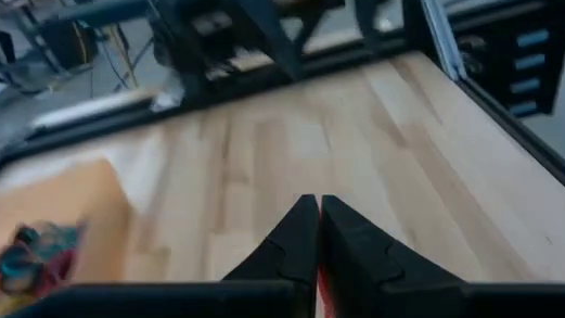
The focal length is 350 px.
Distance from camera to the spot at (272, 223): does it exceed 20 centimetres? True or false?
True.
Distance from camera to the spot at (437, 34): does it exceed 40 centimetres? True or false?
True.
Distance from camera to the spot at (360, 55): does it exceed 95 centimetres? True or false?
False.
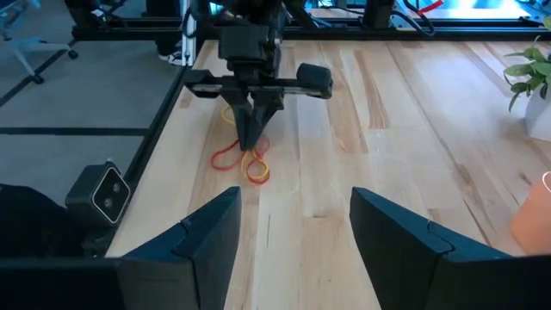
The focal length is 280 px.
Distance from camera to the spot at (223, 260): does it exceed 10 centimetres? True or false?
False.
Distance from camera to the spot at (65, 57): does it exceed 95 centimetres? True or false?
True.
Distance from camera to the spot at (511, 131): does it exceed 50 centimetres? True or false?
False.
